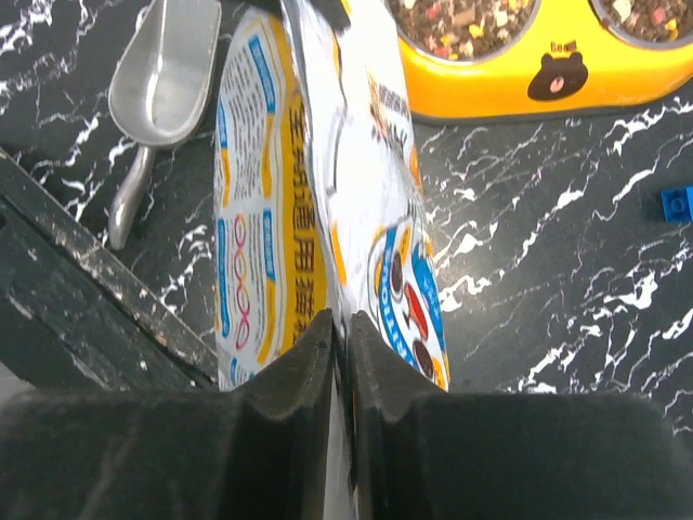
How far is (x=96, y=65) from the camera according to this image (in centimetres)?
39.5

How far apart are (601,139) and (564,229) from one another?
9.5 cm

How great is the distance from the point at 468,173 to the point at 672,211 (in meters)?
0.207

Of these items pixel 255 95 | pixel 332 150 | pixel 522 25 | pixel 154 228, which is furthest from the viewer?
pixel 154 228

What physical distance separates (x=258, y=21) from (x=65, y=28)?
1.068 ft

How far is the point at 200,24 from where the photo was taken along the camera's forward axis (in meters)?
0.369

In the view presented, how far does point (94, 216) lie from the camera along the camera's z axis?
1.334ft

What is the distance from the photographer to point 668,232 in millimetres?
424

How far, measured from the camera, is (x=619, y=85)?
382 mm

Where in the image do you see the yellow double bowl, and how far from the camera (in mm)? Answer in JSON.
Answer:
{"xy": [487, 91], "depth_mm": 377}

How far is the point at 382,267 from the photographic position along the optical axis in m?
0.194

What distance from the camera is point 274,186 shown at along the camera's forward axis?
0.627ft

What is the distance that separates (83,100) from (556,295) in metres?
0.497

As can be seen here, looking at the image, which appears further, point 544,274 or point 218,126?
point 544,274

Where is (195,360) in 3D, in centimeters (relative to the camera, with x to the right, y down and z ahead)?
(-15.3, 9.6, 42.6)

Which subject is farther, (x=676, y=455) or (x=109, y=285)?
(x=109, y=285)

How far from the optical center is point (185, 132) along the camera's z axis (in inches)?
15.00

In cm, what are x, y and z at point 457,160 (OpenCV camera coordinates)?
(10.7, -10.0, 41.2)
